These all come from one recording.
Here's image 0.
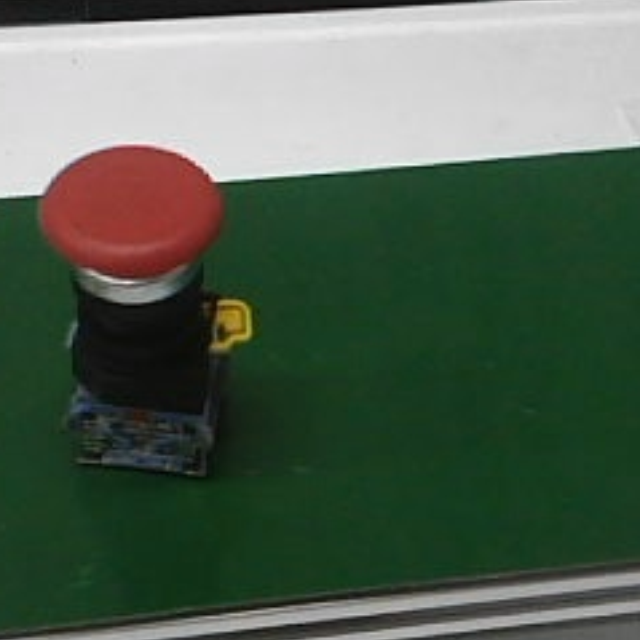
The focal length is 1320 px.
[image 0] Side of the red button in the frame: left.
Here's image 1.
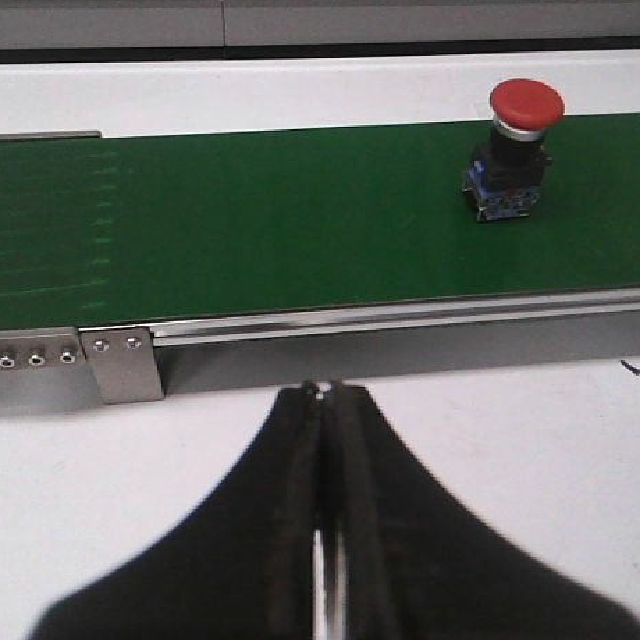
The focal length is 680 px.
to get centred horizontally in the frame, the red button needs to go left.
